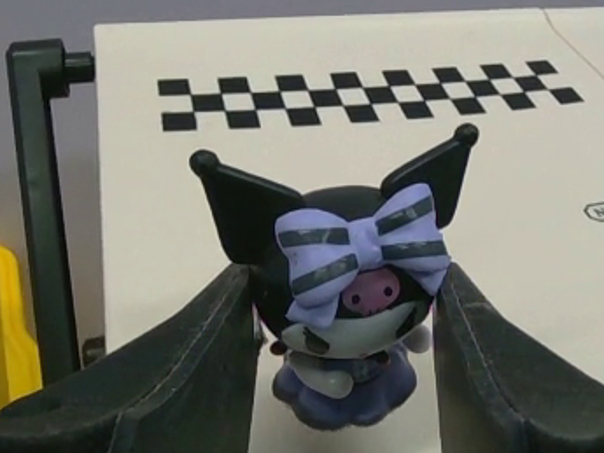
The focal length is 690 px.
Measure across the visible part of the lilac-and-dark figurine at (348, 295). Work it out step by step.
Real span: about 4.7 cm
Edge pixels: (338, 188), (361, 425)
Span in pixels = sqrt((361 - 338)^2 + (425 - 188)^2) = 238 px
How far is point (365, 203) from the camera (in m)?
0.130
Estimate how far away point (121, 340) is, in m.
0.182
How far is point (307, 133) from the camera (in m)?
0.269
